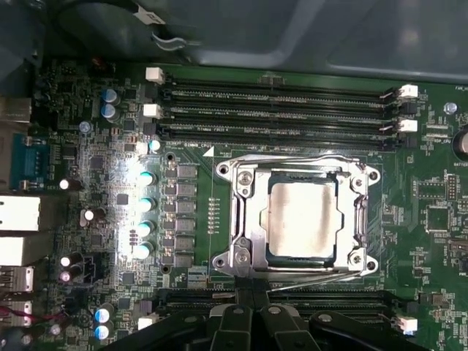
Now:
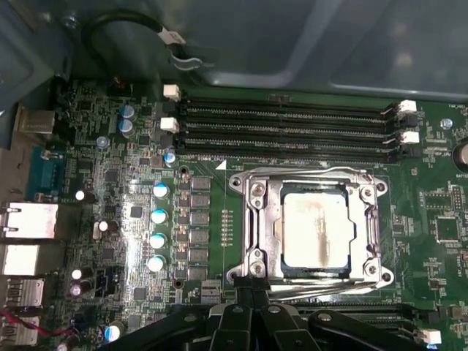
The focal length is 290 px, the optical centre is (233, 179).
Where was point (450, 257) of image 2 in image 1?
[437, 247]
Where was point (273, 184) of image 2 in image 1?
[261, 173]
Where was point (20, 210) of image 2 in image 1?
[2, 203]
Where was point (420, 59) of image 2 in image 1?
[426, 42]
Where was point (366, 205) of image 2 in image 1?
[356, 195]
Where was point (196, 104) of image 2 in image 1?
[182, 86]
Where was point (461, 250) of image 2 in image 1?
[449, 240]
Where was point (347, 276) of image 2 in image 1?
[331, 265]
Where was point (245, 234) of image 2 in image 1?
[231, 222]
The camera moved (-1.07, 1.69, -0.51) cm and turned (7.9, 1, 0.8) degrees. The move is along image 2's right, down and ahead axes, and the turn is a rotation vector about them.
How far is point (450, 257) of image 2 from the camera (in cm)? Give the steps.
Match in image 1: (437, 247)
Lens distortion: small
Corrected for the turn = (437, 247) rotated by (-7.9, -1, -0.8) degrees = (439, 287)
Shift in y = 287 − 257 = 30 px
Pixels from centre = 287 − 179 = 108 px
Depth = (focal length × move down − pixels from centre × move ahead) ÷ shift = (290 × 1.69 − 108 × (-0.51)) ÷ 30 = (490.1 − (-55.08)) ÷ 30 = 545.18 ÷ 30 = 18.2 cm
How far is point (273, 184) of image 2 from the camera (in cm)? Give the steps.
Match in image 1: (261, 173)
Lens distortion: small
Corrected for the turn = (261, 173) rotated by (-7.9, -1, -0.8) degrees = (256, 213)
Shift in y = 213 − 184 = 29 px
Pixels from centre = 213 − 179 = 34 px
Depth = (focal length × move down − pixels from centre × move ahead) ÷ shift = (290 × 1.69 − 34 × (-0.51)) ÷ 29 = (490.1 − (-17.34)) ÷ 29 = 507.44 ÷ 29 = 17.5 cm
